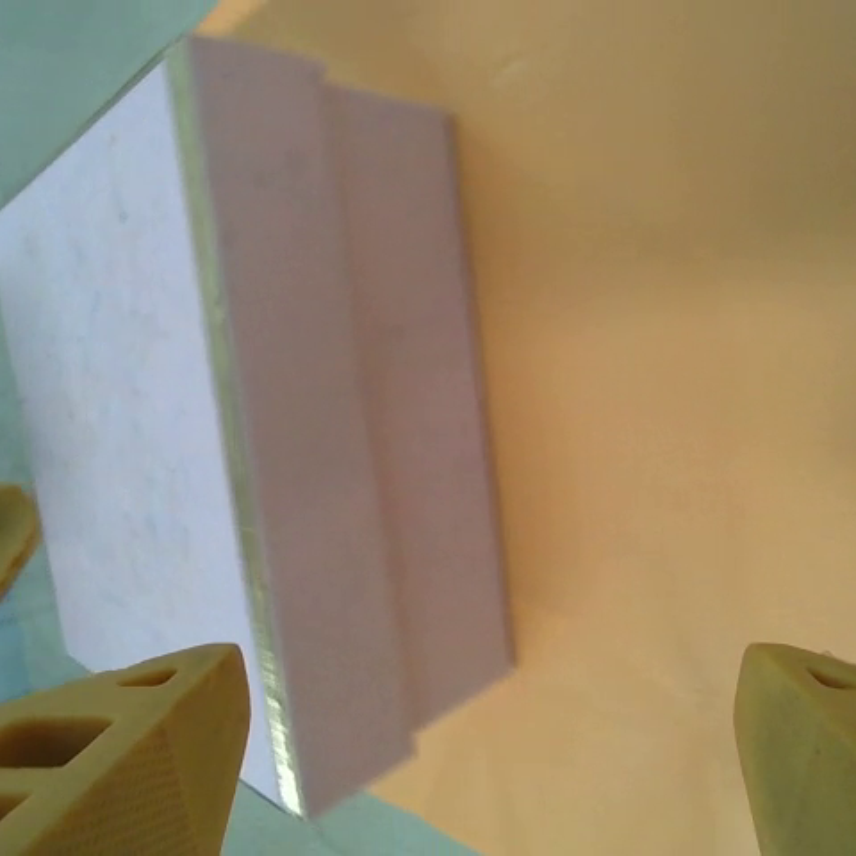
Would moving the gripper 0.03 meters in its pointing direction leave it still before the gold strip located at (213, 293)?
yes

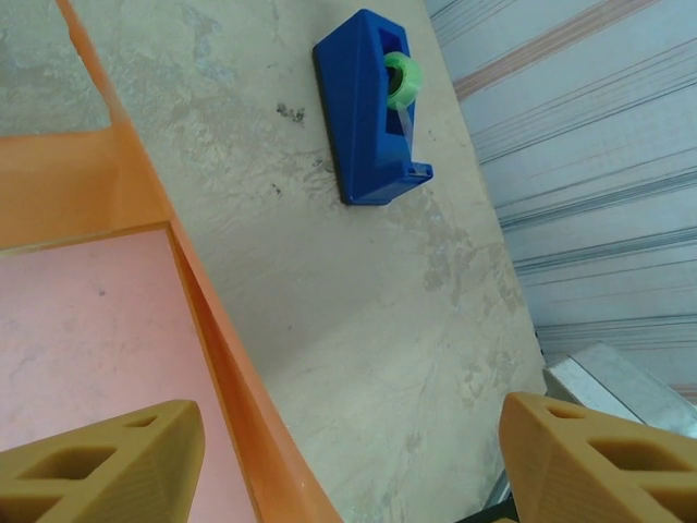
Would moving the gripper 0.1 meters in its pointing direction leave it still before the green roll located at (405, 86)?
yes

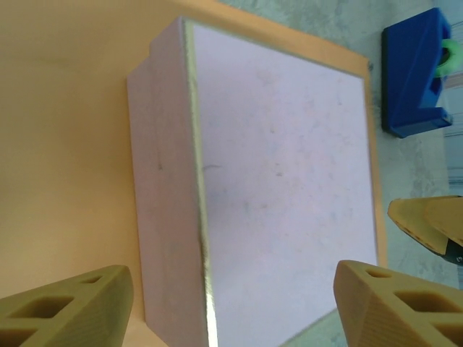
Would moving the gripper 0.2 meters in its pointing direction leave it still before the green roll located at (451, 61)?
yes

